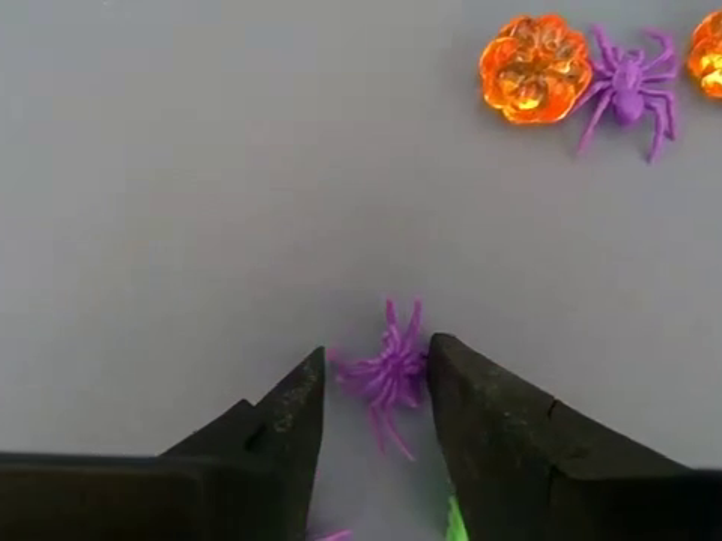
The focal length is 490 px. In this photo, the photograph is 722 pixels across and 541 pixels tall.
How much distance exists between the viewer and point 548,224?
11.4 cm

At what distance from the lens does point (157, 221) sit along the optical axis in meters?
0.105

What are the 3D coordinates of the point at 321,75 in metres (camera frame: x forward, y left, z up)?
(0.110, 0.009, 0.044)

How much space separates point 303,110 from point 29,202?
6.5 centimetres

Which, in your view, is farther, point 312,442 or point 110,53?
point 110,53

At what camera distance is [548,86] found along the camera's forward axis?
0.107m

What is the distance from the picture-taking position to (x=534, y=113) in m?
0.108

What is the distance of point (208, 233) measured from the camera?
106mm

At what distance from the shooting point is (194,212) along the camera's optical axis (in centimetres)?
10.6

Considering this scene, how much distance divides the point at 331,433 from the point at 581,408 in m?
0.057

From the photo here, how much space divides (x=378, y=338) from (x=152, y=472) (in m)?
0.078

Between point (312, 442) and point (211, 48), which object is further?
point (211, 48)

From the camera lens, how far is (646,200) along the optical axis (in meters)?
0.116

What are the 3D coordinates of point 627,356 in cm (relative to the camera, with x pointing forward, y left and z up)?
(11.5, -6.0, -2.0)

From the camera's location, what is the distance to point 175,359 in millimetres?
105

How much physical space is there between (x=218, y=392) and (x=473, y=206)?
0.231 feet

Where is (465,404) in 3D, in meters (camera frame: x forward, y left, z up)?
(0.084, -0.018, -0.023)

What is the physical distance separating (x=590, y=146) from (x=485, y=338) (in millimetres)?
50

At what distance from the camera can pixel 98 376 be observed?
103 millimetres

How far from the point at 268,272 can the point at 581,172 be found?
7.5 cm

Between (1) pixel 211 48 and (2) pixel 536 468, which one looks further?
(1) pixel 211 48
